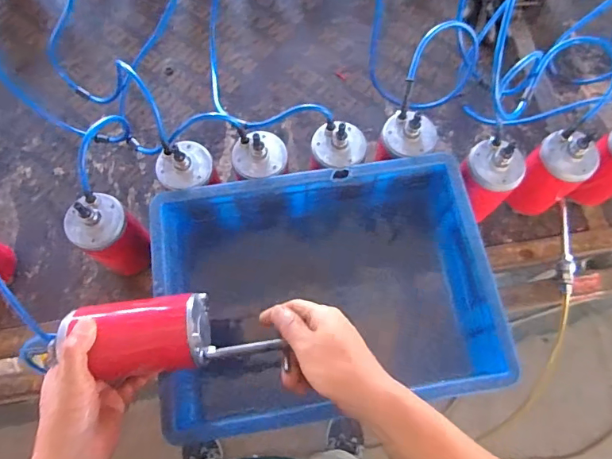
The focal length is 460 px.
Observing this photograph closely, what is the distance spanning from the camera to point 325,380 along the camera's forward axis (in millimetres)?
433

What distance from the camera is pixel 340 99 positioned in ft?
2.60

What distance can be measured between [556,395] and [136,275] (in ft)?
4.13

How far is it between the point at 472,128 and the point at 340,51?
27.8 cm

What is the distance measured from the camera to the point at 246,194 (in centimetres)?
60.9

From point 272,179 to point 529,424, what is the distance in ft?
3.94

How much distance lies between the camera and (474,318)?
578 mm

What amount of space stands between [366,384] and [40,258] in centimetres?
54.4

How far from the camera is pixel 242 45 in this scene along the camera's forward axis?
82.7 centimetres

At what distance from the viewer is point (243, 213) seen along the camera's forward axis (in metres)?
0.64

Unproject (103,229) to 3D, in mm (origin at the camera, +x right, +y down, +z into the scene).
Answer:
(-247, -1, 557)

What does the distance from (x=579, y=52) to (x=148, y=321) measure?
885mm

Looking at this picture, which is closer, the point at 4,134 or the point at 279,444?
the point at 4,134

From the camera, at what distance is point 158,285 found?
1.772 feet

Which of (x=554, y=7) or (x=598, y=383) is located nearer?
(x=554, y=7)

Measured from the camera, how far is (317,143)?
2.000ft

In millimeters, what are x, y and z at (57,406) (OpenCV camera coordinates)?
(-228, 163, 419)

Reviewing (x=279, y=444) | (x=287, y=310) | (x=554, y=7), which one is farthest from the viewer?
(x=279, y=444)

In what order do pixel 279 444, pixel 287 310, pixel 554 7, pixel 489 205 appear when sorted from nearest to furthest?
pixel 287 310 < pixel 489 205 < pixel 554 7 < pixel 279 444

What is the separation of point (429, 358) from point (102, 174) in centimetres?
69.5

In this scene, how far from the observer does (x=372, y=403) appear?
41.1cm

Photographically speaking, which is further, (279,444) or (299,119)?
(279,444)

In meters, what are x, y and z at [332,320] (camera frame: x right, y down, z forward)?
(0.026, 0.092, 0.459)
